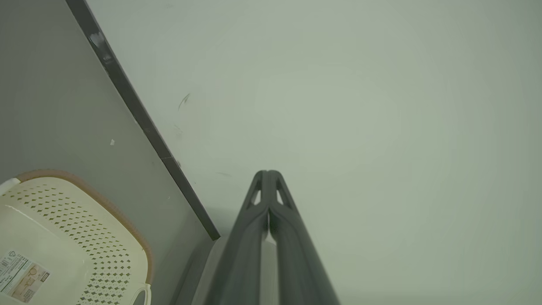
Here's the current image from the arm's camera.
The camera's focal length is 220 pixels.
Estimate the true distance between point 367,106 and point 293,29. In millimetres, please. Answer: 248 mm.
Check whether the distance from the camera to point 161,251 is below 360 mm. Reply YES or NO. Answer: NO.
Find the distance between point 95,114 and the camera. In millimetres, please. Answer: 476 mm.
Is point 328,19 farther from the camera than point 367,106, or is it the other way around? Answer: Point 367,106.
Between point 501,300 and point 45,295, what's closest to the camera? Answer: Point 45,295.
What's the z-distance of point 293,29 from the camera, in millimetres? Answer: 433 mm.
